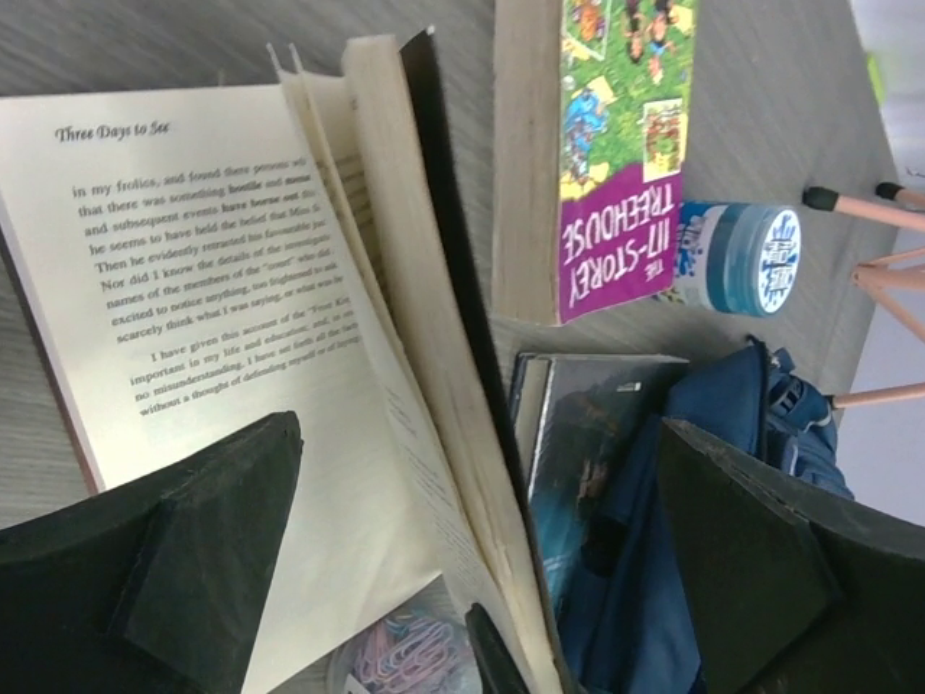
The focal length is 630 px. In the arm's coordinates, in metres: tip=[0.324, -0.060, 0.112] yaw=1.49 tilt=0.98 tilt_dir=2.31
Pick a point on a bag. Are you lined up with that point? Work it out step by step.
Bag: pixel (743, 398)
Where the gripper would land if lowered vertically: (472, 425)
Error right in the picture ≈ 0.260 m
Error up in the picture ≈ -0.058 m (as if seen from straight overhead; perspective puts the point's pixel above the landing spot)
Picture right, in the arm's axes = (cos(yaw), sin(yaw)) = (cos(1.49), sin(1.49)) = (0.081, 0.997)
Picture up, in the arm's axes = (-sin(yaw), cos(yaw)) = (-0.997, 0.081)
Move = error right × picture right + error up × picture up = 0.260 × (0.081, 0.997) + (-0.058) × (-0.997, 0.081) = (0.079, 0.255) m
New position = tip + move = (0.324, -0.060) + (0.079, 0.255) = (0.403, 0.195) m
Length of the move = √(0.079² + 0.255²) = 0.267 m
Lined up (within 0.02 m)? 0.267 ≥ 0.02, so no
